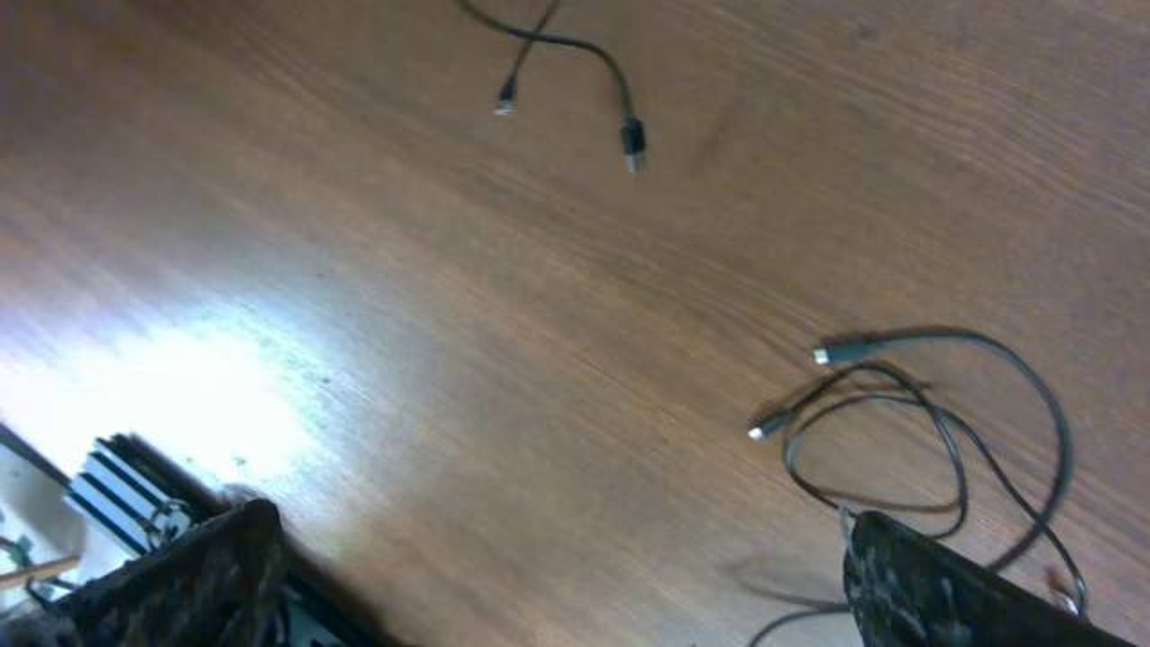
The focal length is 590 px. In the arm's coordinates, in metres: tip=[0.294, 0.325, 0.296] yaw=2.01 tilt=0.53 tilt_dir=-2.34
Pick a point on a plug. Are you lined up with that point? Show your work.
Plug: at (633, 128)
Going straight down, the gripper lands at: (665, 404)
Error right in the image ≈ -0.020 m
Error up in the image ≈ 0.190 m
Image right, in the arm's axes = (cos(yaw), sin(yaw)) = (cos(2.01), sin(2.01)) = (-0.425, 0.905)
Image up, in the arm's axes = (-sin(yaw), cos(yaw)) = (-0.905, -0.425)
Move = error right × image right + error up × image up = -0.020 × (-0.425, 0.905) + 0.190 × (-0.905, -0.425) = (-0.163, -0.099) m
Goal = tip + move = (0.294, 0.325) + (-0.163, -0.099) = (0.131, 0.226) m
Distance to move = √((-0.163)² + (-0.099)²) = 0.191 m
Lined up (within 0.02 m)? 0.191 ≥ 0.02, so no
